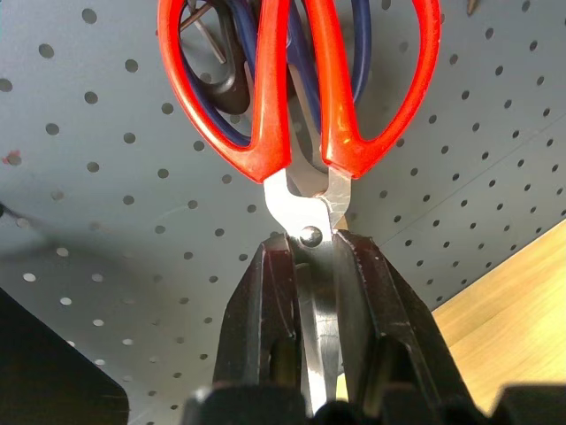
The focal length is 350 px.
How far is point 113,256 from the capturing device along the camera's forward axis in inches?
7.98

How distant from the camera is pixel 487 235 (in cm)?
27.4

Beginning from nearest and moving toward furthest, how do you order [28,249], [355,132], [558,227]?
[355,132]
[28,249]
[558,227]

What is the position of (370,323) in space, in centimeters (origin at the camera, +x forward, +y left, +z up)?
(6.7, -1.7, -2.1)

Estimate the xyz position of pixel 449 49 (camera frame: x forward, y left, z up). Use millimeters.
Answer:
(193, -94, 93)

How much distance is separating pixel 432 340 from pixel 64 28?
0.588 ft

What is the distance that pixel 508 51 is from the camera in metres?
0.203

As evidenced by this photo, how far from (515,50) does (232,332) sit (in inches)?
9.25

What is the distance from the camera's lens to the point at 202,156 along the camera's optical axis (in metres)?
0.187

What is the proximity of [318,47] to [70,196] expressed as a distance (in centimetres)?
15.5

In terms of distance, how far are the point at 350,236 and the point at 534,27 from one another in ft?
0.669

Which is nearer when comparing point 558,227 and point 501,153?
point 501,153

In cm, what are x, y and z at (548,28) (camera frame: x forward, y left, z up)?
(20.3, -15.7, 11.0)

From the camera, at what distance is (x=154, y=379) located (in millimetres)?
260

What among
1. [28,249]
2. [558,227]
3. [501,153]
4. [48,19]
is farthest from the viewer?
[558,227]

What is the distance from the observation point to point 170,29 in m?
0.090

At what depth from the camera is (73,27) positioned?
0.147 meters

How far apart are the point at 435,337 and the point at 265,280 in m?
0.035

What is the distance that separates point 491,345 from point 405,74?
0.687 feet

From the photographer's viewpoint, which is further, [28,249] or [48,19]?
[28,249]

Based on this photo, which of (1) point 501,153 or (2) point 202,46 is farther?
(1) point 501,153

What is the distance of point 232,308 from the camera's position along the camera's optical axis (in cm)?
7.3

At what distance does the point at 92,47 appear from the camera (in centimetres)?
15.2
